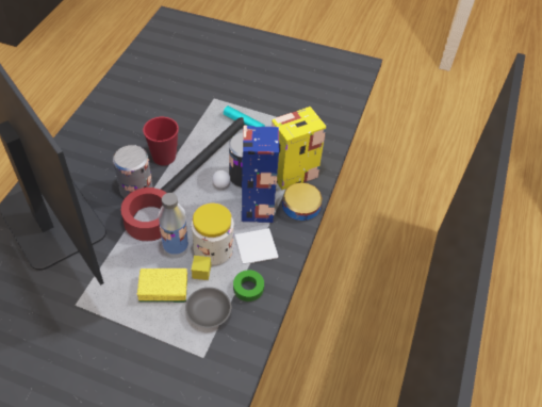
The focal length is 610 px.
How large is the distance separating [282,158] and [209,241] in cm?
26.1

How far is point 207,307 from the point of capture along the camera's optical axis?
118.5cm

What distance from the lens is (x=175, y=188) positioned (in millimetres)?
1353

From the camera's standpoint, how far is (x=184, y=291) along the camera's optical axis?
3.857 ft

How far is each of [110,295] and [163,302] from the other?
108mm

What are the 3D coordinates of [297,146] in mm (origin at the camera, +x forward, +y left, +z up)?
(1291, -55, 120)

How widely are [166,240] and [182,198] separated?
0.552ft

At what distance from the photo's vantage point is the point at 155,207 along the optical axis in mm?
1334

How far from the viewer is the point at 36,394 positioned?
1065 millimetres

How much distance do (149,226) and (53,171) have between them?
355mm

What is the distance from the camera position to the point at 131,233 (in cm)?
127.4

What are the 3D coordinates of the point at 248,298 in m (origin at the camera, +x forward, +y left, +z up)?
(1.194, 0.045, -0.187)

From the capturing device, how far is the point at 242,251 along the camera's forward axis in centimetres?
127.0

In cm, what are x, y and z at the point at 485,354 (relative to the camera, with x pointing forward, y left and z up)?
(188.6, -64.5, -45.6)

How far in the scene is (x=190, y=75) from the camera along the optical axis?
5.328ft

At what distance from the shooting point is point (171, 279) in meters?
1.190
